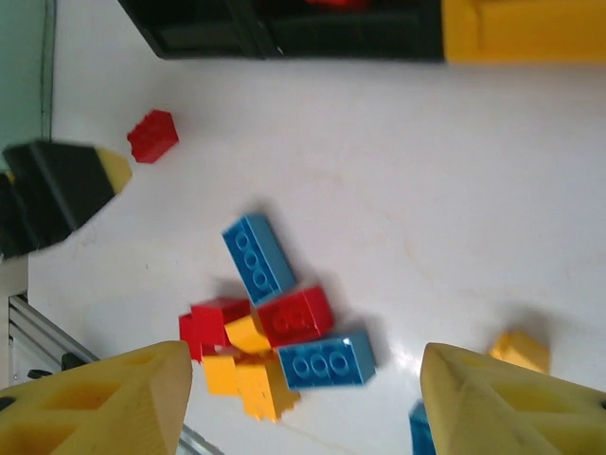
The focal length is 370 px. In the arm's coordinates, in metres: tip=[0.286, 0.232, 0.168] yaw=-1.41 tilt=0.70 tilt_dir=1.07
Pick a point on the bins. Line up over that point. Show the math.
Bins: at (312, 43)
Spot straight below the gripper: (449, 272)
Offset right in the picture: about -0.073 m
Offset up in the picture: about 0.136 m
Picture right, in the arm's axes = (cos(yaw), sin(yaw)) = (cos(-1.41), sin(-1.41)) = (0.160, -0.987)
Picture up, in the arm's axes = (-sin(yaw), cos(yaw)) = (0.987, 0.160)
Move = offset right * picture right + offset up * picture up = -0.073 * (0.160, -0.987) + 0.136 * (0.987, 0.160) = (0.123, 0.094) m
Goal = tip + move = (0.286, 0.232) + (0.123, 0.094) = (0.409, 0.326) m
Length of the move = sqrt(0.123^2 + 0.094^2) = 0.155 m
Lined up before the move (within 0.02 m)? 0.155 >= 0.02, so no
